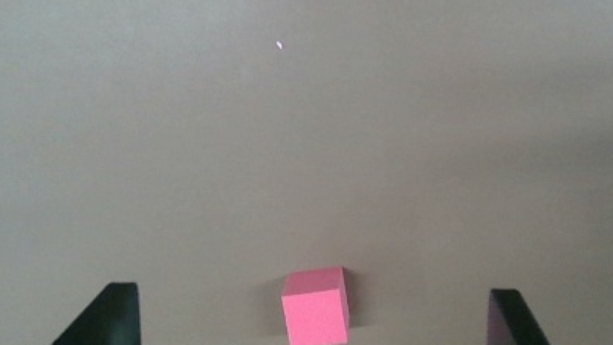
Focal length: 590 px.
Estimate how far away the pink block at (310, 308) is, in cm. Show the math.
Real size ≈ 6.3 cm
Opposite edges: (285, 312), (346, 304)
Size in the image = √((346 - 285)² + (312 - 304)²) = 62 px
Depth = focal length × real size / size in the image = 590 × 6.3 / 62 = 60.0 cm
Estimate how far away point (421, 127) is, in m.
0.642
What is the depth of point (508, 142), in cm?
64.3
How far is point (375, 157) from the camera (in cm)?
64.6
